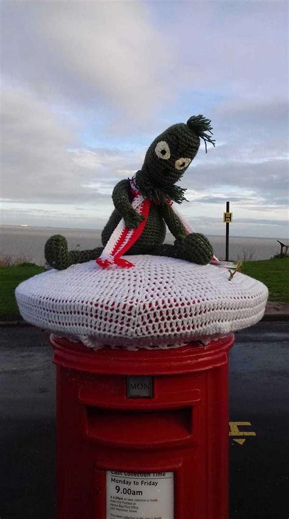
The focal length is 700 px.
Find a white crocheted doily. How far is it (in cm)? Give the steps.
Position in the image: (142, 303)
Opposite edges: (17, 303), (264, 303)
Size in pixels = 264 - 17 = 247 px
Actual size: about 52.4 cm
Depth = focal length * actual size / size in pixels = 700 * 52.4 / 247 = 148.5 cm
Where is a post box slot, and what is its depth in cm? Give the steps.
Position in the image: (139, 426)
Opposite edges: (86, 425), (191, 426)
Size in pixels = sqrt((191 - 86)^2 + (426 - 425)^2) = 105 px
Actual size: about 23.1 cm
Depth = focal length * actual size / size in pixels = 700 * 23.1 / 105 = 154.0 cm
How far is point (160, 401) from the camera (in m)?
1.511
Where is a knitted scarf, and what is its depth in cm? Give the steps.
Position in the image: (132, 235)
Opposite edges: (99, 264), (168, 201)
Size in pixels = sqrt((168 - 99)^2 + (264 - 201)^2) = 93 px
Actual size: about 22.5 cm
Depth = focal length * actual size / size in pixels = 700 * 22.5 / 93 = 169.4 cm
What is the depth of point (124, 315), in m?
1.431
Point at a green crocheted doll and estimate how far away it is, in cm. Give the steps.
Position in the image: (148, 206)
Opposite edges: (63, 268), (211, 128)
Size in pixels = sqrt((211 - 63)^2 + (268 - 128)^2) = 204 px
Actual size: about 49.6 cm
Depth = focal length * actual size / size in pixels = 700 * 49.6 / 204 = 170.2 cm
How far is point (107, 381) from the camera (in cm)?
152.6
